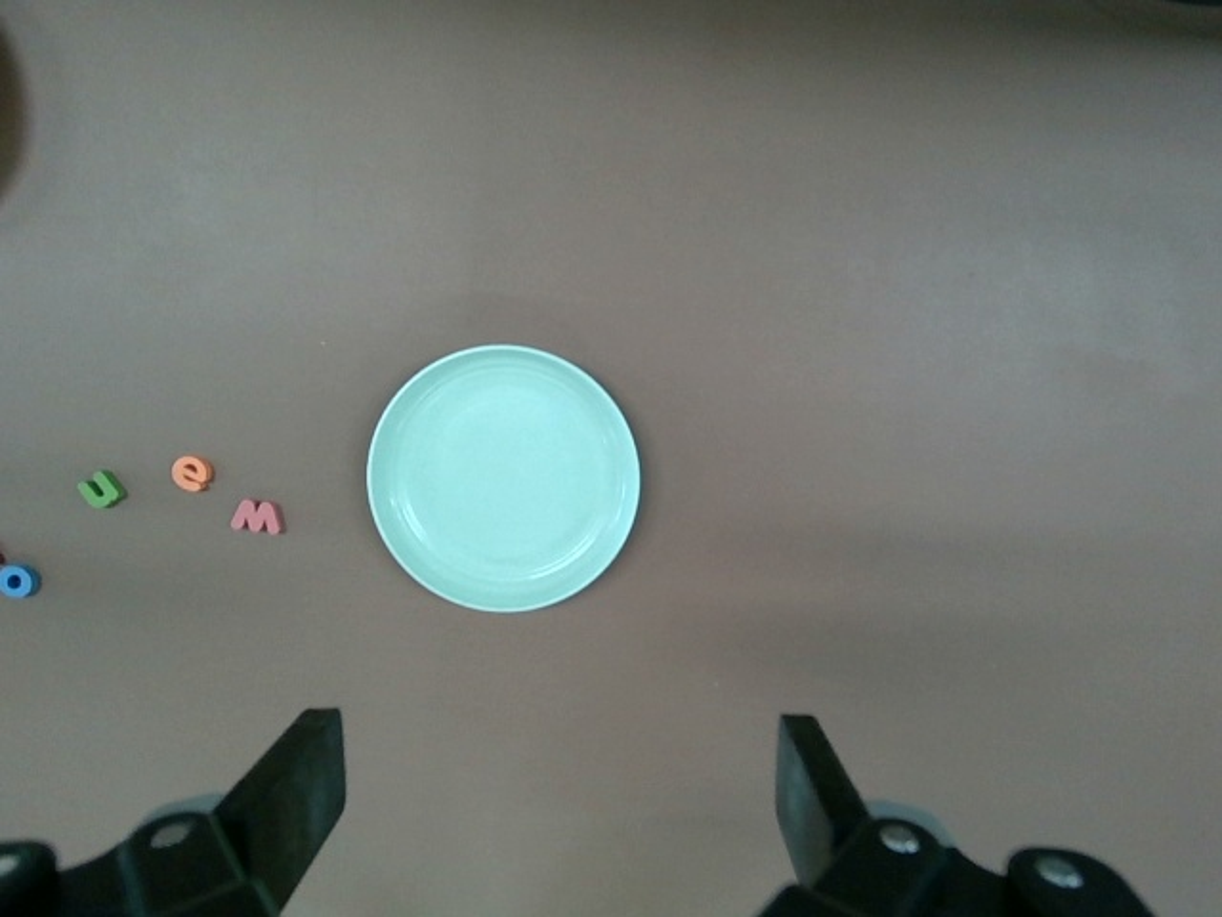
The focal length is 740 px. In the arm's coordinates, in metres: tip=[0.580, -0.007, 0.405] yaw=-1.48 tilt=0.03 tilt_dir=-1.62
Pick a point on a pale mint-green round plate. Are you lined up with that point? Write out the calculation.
Pale mint-green round plate: at (503, 482)
Spot straight below the gripper: (580, 476)
Error right in the image ≈ -0.059 m
Error up in the image ≈ -0.004 m
Image right, in the arm's axes = (cos(yaw), sin(yaw)) = (cos(-1.48), sin(-1.48)) = (0.091, -0.996)
Image up, in the arm's axes = (-sin(yaw), cos(yaw)) = (0.996, 0.091)
Move = error right × image right + error up × image up = -0.059 × (0.091, -0.996) + (-0.004) × (0.996, 0.091) = (-0.009, 0.058) m
New position = tip + move = (0.580, -0.007) + (-0.009, 0.058) = (0.571, 0.051) m
Distance to move = √((-0.009)² + 0.058²) = 0.059 m
Lined up (within 0.02 m)? 0.059 ≥ 0.02, so no
